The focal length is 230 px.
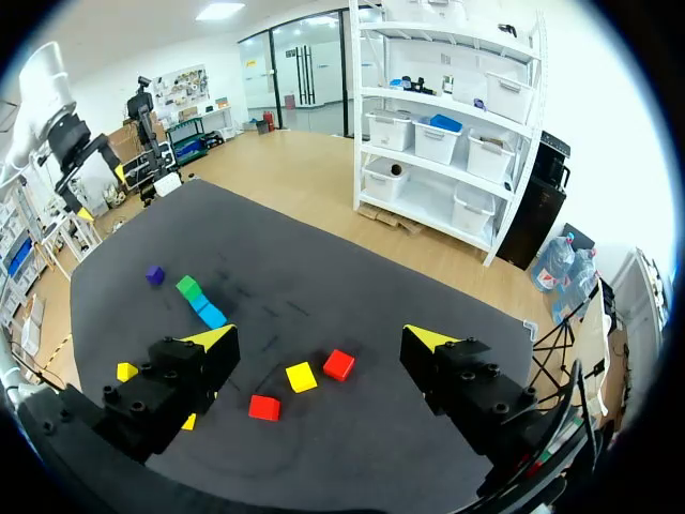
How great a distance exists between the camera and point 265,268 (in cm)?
42.5

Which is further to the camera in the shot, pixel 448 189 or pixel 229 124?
pixel 229 124

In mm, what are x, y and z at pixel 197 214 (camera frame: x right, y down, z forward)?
(-384, -102, 583)

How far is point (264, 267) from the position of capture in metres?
0.43

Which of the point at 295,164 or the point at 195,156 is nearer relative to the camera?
the point at 295,164

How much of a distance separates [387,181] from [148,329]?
4.994 ft

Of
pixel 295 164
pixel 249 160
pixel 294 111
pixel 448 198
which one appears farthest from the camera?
pixel 294 111

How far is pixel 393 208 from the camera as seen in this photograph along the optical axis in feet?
5.09

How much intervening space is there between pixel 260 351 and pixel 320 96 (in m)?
3.65

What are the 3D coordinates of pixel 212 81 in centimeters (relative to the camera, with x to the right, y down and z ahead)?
(-191.9, -278.4, 261.7)

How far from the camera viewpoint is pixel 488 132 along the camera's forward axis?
3.643 feet

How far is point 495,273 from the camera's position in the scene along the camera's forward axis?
1235 mm

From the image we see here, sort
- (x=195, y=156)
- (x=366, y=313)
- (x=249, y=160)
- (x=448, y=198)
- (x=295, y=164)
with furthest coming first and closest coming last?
(x=195, y=156), (x=249, y=160), (x=295, y=164), (x=448, y=198), (x=366, y=313)

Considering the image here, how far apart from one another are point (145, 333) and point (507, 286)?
5.806 feet

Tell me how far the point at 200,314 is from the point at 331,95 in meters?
3.51

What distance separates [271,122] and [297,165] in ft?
6.08

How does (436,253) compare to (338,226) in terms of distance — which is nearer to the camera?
(436,253)

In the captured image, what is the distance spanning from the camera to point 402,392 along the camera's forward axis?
250 millimetres

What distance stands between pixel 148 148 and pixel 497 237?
291.3cm

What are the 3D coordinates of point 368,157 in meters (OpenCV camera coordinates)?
(0.314, -0.710, 1.638)

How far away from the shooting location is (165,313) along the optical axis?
347 millimetres

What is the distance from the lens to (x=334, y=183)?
2119 mm

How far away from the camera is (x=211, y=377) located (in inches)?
2.85
